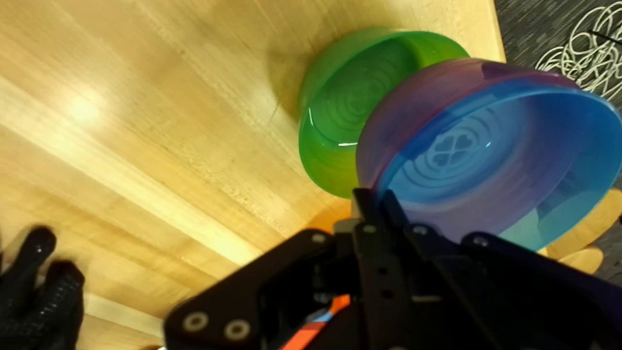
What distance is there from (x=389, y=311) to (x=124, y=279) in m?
0.307

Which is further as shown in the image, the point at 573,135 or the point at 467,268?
the point at 573,135

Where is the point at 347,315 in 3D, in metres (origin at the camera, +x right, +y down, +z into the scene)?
(0.009, 0.035, 0.089)

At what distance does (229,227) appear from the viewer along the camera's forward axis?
310 millimetres

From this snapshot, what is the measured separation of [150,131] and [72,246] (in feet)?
0.409

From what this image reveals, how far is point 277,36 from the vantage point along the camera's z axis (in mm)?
216

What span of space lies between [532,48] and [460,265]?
1.787m

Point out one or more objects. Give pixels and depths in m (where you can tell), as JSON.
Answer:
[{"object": "green bowl", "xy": [354, 97], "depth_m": 0.249}, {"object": "black glove", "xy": [39, 291], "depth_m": 0.287}, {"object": "purple bowl", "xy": [410, 109]}, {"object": "blue bowl", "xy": [452, 150], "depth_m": 0.201}]

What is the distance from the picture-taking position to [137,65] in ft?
0.677

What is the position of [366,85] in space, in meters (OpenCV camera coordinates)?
(0.037, -0.062, 0.244)

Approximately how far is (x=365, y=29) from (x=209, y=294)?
18.9cm

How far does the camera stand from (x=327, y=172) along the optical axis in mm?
257

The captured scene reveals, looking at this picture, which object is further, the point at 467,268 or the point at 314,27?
the point at 314,27

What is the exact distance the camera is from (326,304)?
123mm

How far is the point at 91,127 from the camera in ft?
0.728

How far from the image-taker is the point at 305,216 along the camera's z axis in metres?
0.326

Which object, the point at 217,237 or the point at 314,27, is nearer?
the point at 314,27

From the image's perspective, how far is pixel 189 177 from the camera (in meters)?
0.266
